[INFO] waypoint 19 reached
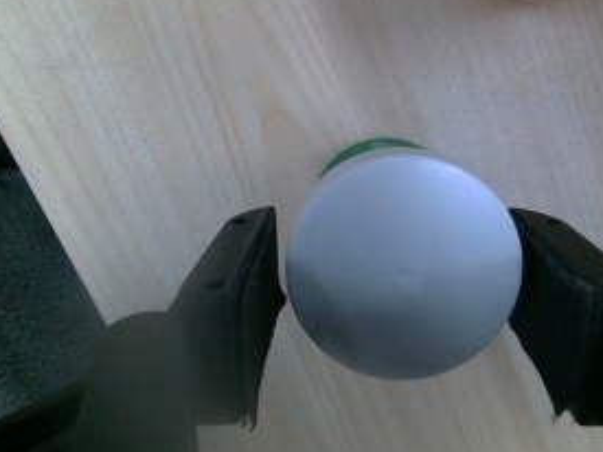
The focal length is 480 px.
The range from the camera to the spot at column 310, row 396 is 6.0in.
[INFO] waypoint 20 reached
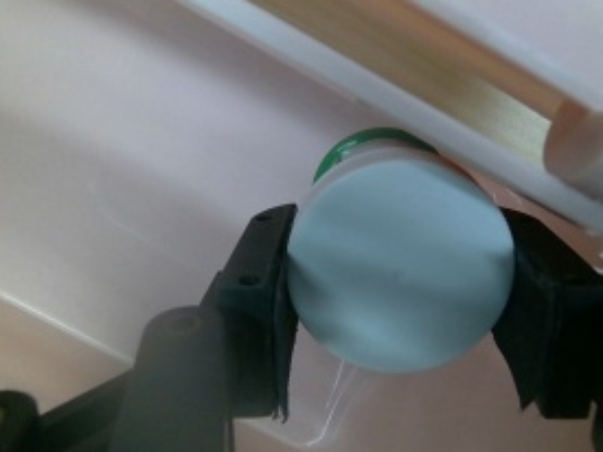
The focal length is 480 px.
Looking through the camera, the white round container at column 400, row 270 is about 3.3in away.
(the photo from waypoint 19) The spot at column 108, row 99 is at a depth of 5.3in.
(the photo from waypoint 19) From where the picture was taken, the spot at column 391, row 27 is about 4.8in away.
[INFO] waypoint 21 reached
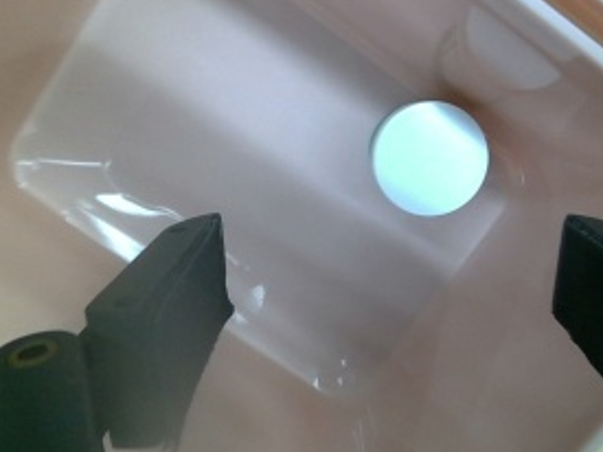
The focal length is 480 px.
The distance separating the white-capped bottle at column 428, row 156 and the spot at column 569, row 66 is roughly 2.7in.
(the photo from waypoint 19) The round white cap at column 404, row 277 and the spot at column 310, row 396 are 3.6in apart.
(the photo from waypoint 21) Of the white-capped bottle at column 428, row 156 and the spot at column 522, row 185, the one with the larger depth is the spot at column 522, row 185.
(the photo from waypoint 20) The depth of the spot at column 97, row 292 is 8.2in.
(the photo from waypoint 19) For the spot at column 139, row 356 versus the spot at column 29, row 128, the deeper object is the spot at column 29, row 128.
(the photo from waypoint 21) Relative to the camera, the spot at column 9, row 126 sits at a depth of 8.9in.
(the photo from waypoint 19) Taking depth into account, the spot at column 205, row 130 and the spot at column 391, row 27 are 2.3in apart.
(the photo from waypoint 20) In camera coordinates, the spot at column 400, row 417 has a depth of 8.2in.
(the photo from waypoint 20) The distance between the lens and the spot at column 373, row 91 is 2.0in.
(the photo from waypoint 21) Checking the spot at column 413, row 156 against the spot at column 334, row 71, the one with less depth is the spot at column 413, row 156.
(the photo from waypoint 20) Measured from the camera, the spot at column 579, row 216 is 2.0in away.
